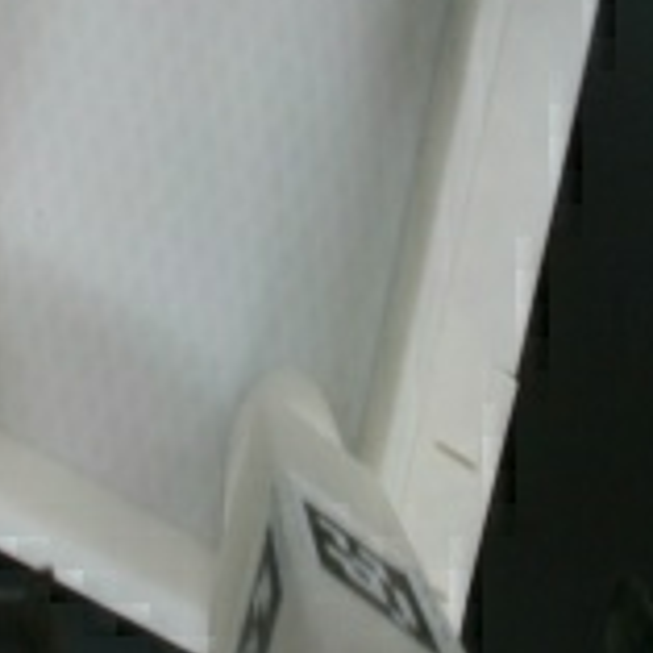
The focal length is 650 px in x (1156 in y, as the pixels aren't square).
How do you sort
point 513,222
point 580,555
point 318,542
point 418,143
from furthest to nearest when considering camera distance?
point 580,555 > point 418,143 > point 513,222 > point 318,542

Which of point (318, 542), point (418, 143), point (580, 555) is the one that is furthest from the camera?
point (580, 555)

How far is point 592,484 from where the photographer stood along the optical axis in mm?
206

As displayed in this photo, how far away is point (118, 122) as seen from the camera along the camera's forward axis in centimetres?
17.6

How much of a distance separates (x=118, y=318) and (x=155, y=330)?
10mm

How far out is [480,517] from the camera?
17.0 centimetres

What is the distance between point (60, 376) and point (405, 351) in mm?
95

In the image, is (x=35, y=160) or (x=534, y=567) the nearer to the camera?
(x=35, y=160)

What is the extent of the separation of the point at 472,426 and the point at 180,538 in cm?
8.1

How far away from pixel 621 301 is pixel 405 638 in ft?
0.439

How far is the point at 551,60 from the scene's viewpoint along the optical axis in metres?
0.162

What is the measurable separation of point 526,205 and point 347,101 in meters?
0.051

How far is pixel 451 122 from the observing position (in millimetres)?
164

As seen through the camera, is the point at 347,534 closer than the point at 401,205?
Yes

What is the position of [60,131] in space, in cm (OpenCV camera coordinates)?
(-7.2, -3.0, 17.4)

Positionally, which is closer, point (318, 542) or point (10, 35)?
point (318, 542)

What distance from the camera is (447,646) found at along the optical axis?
10.2 cm

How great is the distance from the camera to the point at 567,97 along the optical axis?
163 millimetres

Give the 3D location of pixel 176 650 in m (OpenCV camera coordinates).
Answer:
(-0.044, 0.054, 0.194)

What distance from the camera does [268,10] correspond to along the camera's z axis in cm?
17.8

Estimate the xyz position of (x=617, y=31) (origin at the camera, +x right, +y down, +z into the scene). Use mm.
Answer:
(83, -48, 193)

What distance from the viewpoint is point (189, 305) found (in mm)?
183

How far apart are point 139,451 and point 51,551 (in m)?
0.032
